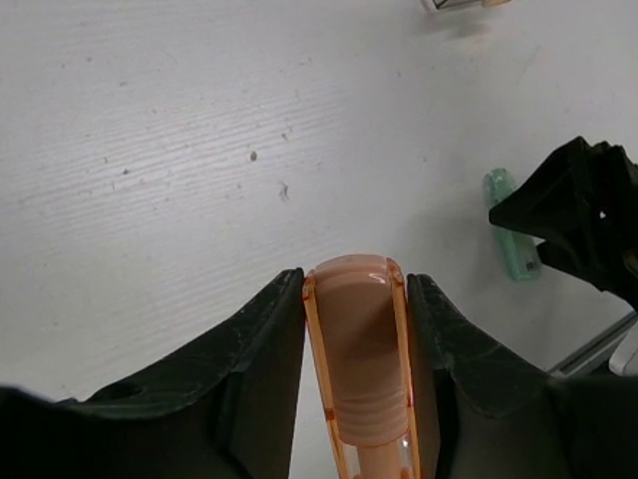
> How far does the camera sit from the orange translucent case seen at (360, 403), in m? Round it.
About 0.15m from the camera.
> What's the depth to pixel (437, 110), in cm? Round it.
Estimated at 40cm.
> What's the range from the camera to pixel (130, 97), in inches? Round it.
Looks like 12in.
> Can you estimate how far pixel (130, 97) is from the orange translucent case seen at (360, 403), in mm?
My estimate is 228mm.
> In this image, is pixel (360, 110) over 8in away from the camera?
yes
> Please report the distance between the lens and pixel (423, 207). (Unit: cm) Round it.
Approximately 38cm.
